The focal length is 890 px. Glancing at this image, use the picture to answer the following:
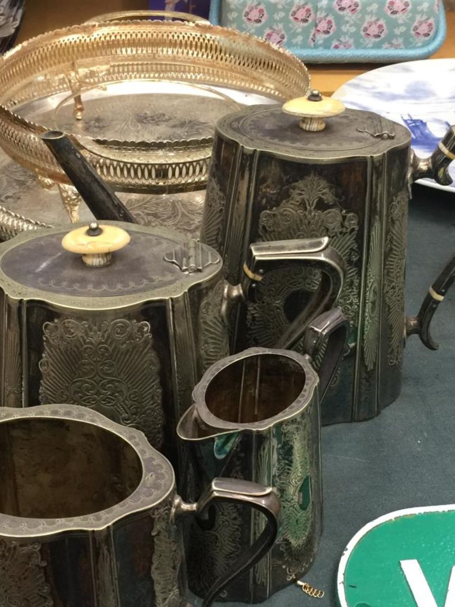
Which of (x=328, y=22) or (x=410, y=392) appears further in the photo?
(x=328, y=22)

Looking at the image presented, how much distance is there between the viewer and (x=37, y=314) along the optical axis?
48 centimetres

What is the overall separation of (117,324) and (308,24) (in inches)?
32.7

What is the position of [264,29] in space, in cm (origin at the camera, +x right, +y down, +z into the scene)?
(5, -37, 119)

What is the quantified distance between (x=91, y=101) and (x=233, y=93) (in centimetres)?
16

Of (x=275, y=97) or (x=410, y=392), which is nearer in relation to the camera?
(x=410, y=392)

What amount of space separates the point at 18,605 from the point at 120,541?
6 cm

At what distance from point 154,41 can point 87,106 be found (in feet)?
0.38

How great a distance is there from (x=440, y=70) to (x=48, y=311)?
2.74ft

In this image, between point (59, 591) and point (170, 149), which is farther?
point (170, 149)

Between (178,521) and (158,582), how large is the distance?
0.03m

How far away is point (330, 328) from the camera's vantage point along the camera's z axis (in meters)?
0.54

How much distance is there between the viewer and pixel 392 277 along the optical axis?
66 centimetres

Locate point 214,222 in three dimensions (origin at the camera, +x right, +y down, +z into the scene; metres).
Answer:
(-0.01, -0.06, 0.64)

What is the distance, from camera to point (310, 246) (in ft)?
1.76

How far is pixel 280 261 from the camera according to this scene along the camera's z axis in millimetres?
534

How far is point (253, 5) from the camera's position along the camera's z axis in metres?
1.17

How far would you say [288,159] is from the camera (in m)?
0.58

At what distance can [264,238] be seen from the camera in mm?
614

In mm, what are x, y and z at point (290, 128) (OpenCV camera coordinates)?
(43, -121, 619)

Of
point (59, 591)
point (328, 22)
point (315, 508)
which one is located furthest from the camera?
point (328, 22)

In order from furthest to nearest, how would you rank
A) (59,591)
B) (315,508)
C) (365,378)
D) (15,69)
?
(15,69)
(365,378)
(315,508)
(59,591)

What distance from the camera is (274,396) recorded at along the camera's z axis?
56cm
